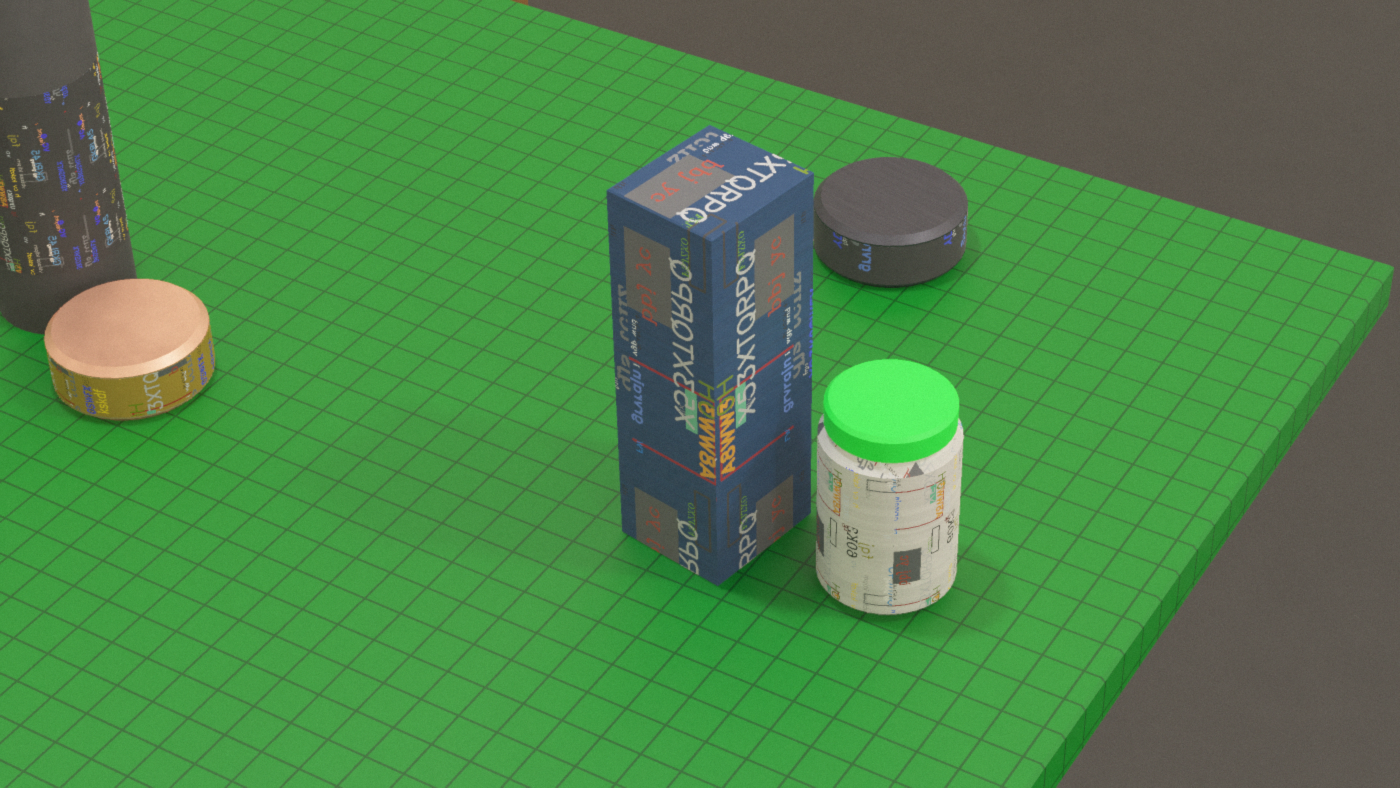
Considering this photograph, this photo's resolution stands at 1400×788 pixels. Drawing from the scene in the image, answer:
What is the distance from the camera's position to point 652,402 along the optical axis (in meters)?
1.294

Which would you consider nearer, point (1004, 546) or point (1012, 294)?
point (1004, 546)

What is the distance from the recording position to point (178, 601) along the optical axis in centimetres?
133.1

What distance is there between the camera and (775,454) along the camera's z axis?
1.323 meters

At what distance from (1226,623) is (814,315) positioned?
122.3 cm

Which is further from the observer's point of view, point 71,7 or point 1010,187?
point 1010,187

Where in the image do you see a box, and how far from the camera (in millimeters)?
[713,350], 1244 millimeters

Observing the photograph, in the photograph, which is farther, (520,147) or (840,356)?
(520,147)

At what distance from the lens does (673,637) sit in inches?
51.37

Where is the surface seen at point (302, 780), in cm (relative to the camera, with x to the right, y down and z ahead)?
(-17.7, 17.2, 123.6)

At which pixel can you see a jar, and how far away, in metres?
[888, 487], 1.258 metres

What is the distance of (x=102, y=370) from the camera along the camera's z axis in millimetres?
1420

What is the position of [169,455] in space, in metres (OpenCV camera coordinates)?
(-0.270, 0.031, 1.418)

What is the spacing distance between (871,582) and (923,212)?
292mm

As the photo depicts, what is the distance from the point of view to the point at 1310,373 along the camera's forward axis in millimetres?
1455

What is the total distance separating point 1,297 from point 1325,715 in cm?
142.8

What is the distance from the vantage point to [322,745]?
1.253 m

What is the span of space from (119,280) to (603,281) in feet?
0.855

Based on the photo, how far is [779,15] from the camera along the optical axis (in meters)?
3.512
